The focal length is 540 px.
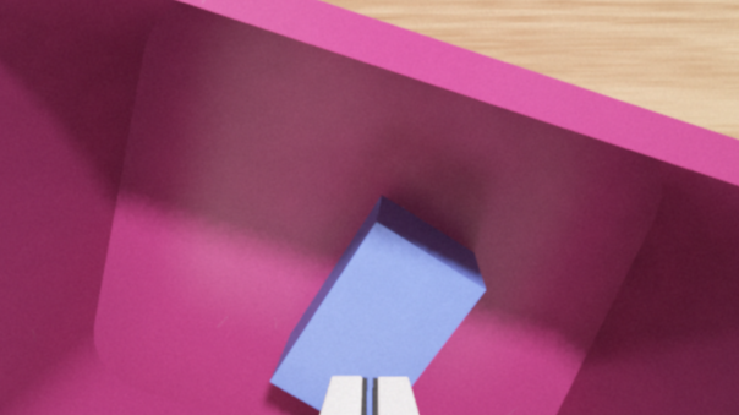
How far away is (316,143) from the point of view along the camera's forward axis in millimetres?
180

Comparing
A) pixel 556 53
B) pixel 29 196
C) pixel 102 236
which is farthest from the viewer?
pixel 102 236

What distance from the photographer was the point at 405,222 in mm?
171

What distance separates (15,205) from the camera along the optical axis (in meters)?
0.136

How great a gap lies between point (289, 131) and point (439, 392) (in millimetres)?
112

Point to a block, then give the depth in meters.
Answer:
[381, 306], 0.162 meters

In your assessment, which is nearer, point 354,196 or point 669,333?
point 669,333

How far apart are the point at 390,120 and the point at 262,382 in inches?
4.44

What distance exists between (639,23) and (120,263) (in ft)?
0.639

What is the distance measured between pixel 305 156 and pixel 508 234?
0.074 meters

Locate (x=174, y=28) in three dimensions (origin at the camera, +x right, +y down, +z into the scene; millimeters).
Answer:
(-63, -58, 173)

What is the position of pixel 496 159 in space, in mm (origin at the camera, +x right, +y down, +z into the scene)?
(42, -16, 177)

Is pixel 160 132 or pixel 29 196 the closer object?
pixel 29 196

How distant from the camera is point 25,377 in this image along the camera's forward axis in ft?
0.554

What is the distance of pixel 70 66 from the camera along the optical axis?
14.0 cm

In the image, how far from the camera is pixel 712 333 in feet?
0.445

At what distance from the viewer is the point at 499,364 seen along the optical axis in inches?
7.82

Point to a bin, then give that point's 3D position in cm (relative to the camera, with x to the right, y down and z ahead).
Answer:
(264, 174), at (-3.6, -1.1, 18.5)

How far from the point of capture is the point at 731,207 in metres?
0.135
